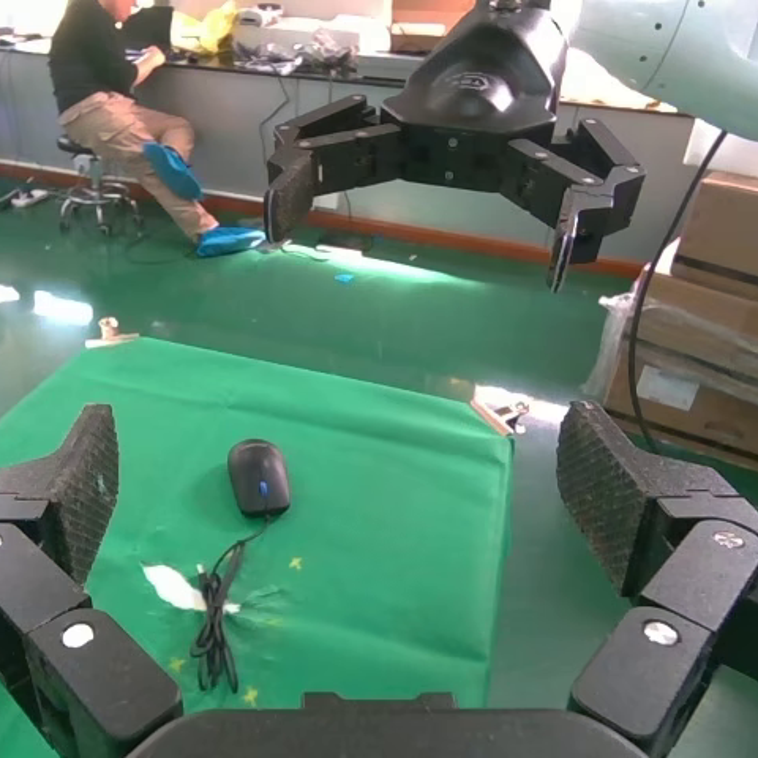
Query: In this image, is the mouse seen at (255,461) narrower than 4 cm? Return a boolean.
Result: False
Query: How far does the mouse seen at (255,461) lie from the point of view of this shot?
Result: 75.5 cm
